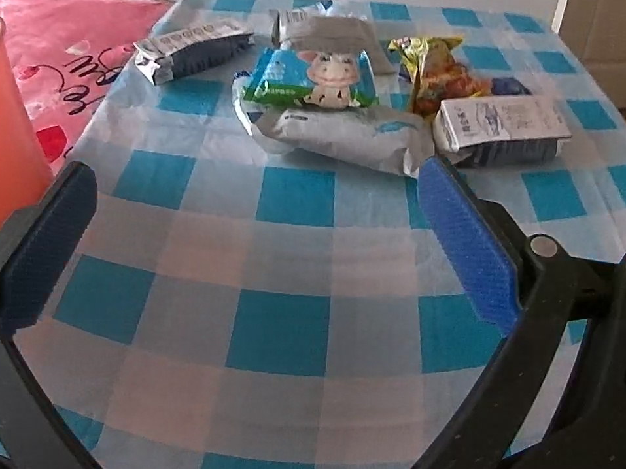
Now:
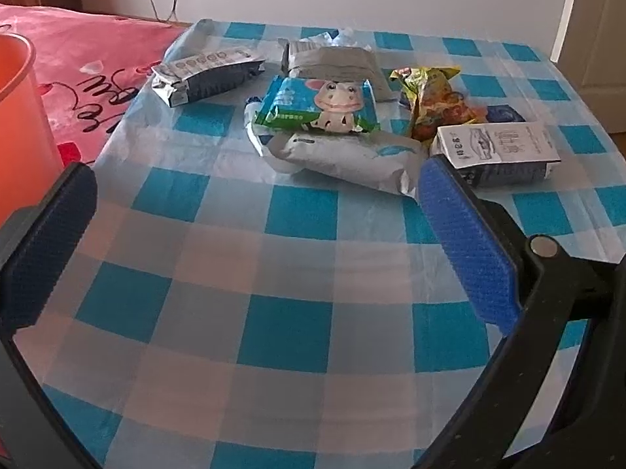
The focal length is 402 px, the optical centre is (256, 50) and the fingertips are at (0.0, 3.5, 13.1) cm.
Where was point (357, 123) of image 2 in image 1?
[354, 97]
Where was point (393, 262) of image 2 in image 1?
[397, 249]
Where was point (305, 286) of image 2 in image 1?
[300, 279]
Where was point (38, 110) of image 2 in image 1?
[11, 89]
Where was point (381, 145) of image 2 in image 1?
[380, 121]
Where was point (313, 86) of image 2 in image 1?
[305, 58]
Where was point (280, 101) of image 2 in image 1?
[270, 75]
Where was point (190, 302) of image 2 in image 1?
[175, 299]
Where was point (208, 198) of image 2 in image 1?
[194, 182]
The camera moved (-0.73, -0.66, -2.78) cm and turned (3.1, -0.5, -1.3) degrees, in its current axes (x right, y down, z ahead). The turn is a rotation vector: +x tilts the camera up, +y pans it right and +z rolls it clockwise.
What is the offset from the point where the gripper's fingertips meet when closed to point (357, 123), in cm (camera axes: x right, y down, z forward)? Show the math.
Same point in image 1: (354, 97)
Lens distortion: small
Without the rotation = (354, 97) rotated by (-3.1, 0.5, 1.3) degrees = (357, 122)
Shift in y = 122 - 123 = -1 px, too small to triangulate
Depth ≈ 34.2 cm
Right of the camera ≈ 8.9 cm
Down from the camera ≈ 6.4 cm
From the fingertips = (right, down, depth) - fingertips = (8.9, 6.4, 34.2) - (0.0, 3.5, 13.1) = (8.9, 2.9, 21.1) cm
Would the fingertips close on that exact spot? no
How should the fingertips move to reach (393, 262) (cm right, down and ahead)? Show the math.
Same point in image 1: (397, 249)
Lens distortion: too large to triangulate
Depth ≈ 25.7 cm
Right of the camera ≈ 10.2 cm
Down from the camera ≈ 15.8 cm
From the fingertips = (right, down, depth) - fingertips = (10.2, 15.8, 25.7) - (0.0, 3.5, 13.1) = (10.2, 12.3, 12.6) cm
Would the fingertips close on that exact spot? no
